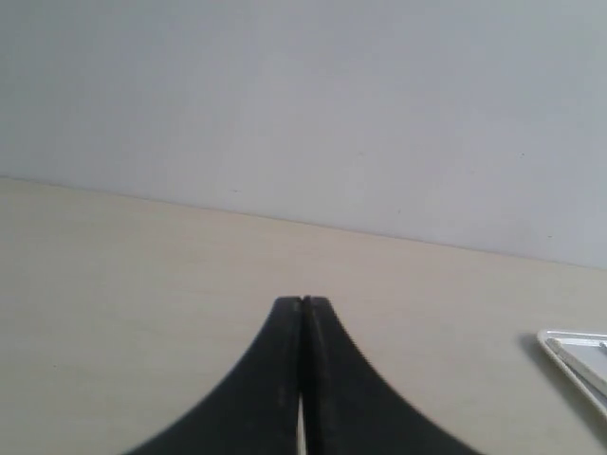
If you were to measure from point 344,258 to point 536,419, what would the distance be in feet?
0.936

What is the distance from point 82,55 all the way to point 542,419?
64.9 centimetres

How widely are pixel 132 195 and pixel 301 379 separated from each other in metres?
0.631

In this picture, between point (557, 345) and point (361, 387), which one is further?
point (557, 345)

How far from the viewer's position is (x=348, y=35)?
1.963ft

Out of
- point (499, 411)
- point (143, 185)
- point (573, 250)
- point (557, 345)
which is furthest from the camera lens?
point (573, 250)

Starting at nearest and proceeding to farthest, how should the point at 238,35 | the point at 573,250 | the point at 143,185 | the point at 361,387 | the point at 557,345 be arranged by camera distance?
the point at 361,387 < the point at 557,345 < the point at 238,35 < the point at 143,185 < the point at 573,250

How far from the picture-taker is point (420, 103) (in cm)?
64.1

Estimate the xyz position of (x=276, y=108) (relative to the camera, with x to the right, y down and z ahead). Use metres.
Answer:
(-0.034, -0.133, 0.635)

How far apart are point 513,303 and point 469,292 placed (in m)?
0.056

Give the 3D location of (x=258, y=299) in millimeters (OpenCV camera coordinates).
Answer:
(-47, 101, 509)

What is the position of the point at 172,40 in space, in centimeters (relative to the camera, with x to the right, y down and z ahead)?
(-16.3, -21.0, 59.2)

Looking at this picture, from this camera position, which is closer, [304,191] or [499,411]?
[499,411]

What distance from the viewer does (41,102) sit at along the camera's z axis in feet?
2.031

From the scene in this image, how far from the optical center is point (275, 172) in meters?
0.675

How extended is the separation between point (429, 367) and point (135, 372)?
273 mm

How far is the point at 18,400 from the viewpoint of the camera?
0.341 metres

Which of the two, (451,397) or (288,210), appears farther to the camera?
(288,210)

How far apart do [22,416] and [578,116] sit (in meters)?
0.721

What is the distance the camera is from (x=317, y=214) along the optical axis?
70.6cm

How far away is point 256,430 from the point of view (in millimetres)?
64

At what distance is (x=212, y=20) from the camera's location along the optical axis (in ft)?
1.918

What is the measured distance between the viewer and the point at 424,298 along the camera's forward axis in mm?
580
